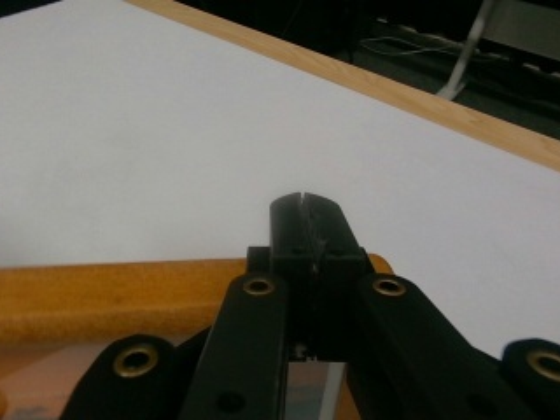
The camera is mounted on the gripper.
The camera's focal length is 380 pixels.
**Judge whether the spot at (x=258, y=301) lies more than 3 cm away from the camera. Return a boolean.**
True

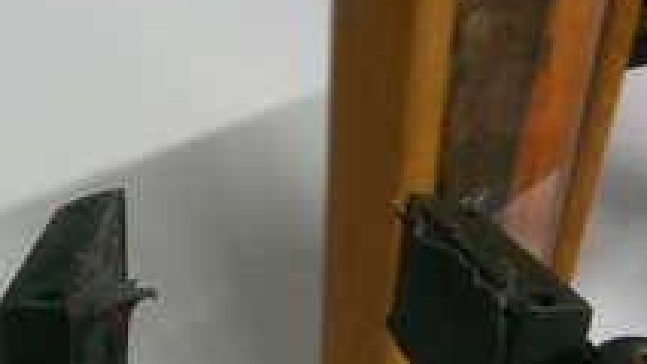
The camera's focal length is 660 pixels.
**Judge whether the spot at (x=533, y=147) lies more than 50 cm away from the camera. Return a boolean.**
False

